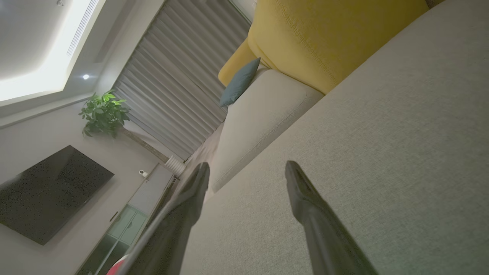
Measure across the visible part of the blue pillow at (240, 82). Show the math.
Physical span ≈ 51.7 cm
Edge pixels: (224, 106), (256, 59)
Span in the image = √((256 − 224)² + (106 − 59)²) = 57 px
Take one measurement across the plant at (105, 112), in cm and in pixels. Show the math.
Physical span ≈ 73.4 cm
Edge pixels: (87, 135), (116, 100)
Span in the image = √((116 − 87)² + (135 − 100)²) = 45 px
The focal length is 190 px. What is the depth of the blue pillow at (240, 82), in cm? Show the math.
Distance = focal length × physical span / span in the image = 190 × 51.7 / 57 = 172.3 cm
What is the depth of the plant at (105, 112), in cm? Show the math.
Distance = focal length × physical span / span in the image = 190 × 73.4 / 45 = 309.9 cm
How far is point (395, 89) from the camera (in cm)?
25.9
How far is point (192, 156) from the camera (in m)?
4.04
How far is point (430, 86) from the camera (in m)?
0.22
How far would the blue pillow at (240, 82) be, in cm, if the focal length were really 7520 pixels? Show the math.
Distance = focal length × physical span / span in the image = 7520 × 51.7 / 57 = 6820.8 cm
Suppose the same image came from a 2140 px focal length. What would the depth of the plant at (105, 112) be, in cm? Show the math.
Distance = focal length × physical span / span in the image = 2140 × 73.4 / 45 = 3490.6 cm
